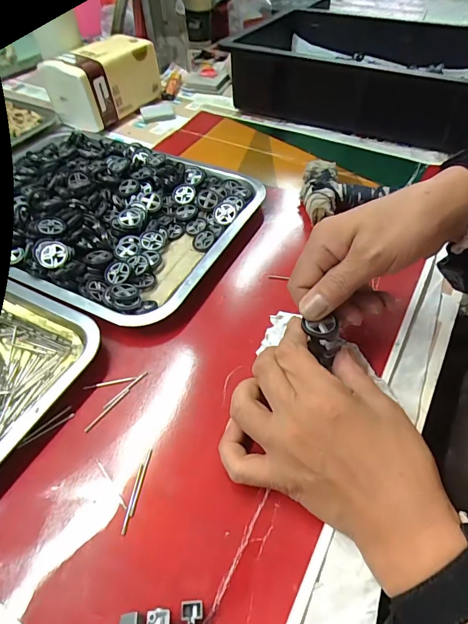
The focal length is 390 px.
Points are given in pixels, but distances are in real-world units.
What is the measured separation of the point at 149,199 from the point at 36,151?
19.4cm

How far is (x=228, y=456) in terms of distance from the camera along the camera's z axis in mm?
262

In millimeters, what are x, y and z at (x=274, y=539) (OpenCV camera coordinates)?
(26, 145, 247)

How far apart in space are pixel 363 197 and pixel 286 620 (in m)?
0.399

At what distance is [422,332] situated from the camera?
348 mm

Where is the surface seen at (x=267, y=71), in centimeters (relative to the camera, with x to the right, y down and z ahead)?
(4.8, -34.3, 55.2)

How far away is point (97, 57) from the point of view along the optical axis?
0.565m

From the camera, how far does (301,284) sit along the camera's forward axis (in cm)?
29.9

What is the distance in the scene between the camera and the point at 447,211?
0.259m

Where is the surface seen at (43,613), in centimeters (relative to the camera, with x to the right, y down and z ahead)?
(-11.2, 17.6, 22.6)

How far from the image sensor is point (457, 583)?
0.624 feet

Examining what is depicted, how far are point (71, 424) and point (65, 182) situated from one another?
29.3 cm

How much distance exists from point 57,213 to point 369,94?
0.423m

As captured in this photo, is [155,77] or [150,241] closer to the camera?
[150,241]

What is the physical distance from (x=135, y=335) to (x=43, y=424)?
3.90 inches

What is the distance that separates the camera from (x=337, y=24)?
2.079ft

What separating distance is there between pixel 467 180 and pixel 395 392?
0.166 meters

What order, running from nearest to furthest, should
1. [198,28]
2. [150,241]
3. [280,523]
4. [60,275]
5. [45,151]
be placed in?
[280,523] < [60,275] < [150,241] < [45,151] < [198,28]

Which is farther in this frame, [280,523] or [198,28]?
[198,28]

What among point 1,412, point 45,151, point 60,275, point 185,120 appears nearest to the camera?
point 1,412

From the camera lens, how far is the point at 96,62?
55.1cm

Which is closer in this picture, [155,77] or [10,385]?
[10,385]

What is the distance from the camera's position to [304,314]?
29.0 centimetres
